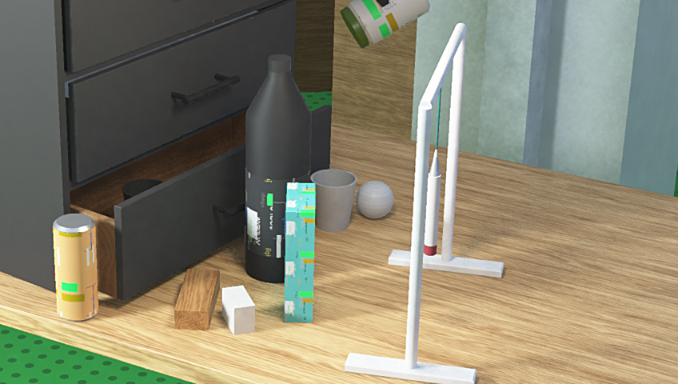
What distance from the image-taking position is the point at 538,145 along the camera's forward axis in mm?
3447

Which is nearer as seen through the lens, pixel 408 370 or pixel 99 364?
pixel 408 370

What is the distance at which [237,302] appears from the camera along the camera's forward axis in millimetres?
1969

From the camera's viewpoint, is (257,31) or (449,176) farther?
(257,31)

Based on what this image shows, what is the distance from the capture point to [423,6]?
249.2 cm

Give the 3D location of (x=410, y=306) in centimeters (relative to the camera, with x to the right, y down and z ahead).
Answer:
(8.6, 13.8, 184.8)

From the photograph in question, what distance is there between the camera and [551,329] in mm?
2010

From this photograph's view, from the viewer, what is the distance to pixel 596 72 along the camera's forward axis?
333.0cm

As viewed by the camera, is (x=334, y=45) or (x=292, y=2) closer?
(x=292, y=2)

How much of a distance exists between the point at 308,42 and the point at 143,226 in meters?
3.008

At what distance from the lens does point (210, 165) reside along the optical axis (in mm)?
2100

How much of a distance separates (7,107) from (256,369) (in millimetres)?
476

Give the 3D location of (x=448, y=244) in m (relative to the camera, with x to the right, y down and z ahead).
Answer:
(0.154, 0.073, 2.144)

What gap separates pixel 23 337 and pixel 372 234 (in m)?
1.484

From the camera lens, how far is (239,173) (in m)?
2.163

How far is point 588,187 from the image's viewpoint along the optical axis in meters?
2.442

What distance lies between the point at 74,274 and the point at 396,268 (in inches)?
18.26
